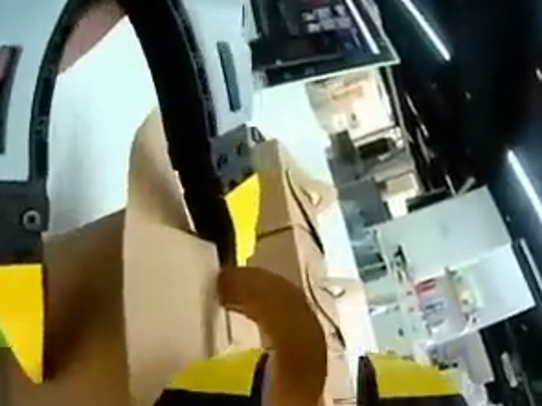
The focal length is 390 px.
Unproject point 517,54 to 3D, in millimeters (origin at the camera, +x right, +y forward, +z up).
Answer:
(2222, 2816, 1340)

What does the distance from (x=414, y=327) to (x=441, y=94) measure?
3144 millimetres

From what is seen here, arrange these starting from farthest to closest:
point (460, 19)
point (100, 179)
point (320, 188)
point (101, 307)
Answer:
point (460, 19) > point (320, 188) > point (100, 179) > point (101, 307)

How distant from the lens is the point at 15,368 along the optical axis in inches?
4.62

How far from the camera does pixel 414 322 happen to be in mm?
3292

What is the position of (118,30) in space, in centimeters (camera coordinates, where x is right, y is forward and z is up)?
(-13.9, 30.0, 14.8)

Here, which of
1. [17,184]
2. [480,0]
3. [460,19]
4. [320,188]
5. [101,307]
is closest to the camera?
[17,184]

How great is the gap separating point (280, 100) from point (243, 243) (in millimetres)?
787

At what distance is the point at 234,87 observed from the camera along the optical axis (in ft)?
0.466

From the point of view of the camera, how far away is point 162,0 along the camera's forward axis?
0.369 ft

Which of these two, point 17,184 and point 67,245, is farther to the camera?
point 67,245

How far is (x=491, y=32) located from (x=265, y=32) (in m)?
3.524

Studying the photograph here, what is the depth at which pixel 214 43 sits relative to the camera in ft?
0.425

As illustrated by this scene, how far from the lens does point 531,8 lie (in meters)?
2.292

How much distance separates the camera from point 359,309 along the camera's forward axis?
3.065ft

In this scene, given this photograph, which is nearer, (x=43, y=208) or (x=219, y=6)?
(x=43, y=208)

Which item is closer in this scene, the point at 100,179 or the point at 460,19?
the point at 100,179

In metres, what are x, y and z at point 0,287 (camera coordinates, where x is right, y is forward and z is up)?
(-0.071, 0.082, -0.023)

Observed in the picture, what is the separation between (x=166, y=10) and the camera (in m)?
0.115

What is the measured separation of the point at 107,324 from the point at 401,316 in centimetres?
326.5

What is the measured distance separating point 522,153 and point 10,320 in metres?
4.284

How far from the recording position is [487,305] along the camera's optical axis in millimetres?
3468

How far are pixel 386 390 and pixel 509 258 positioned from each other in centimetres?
448.2
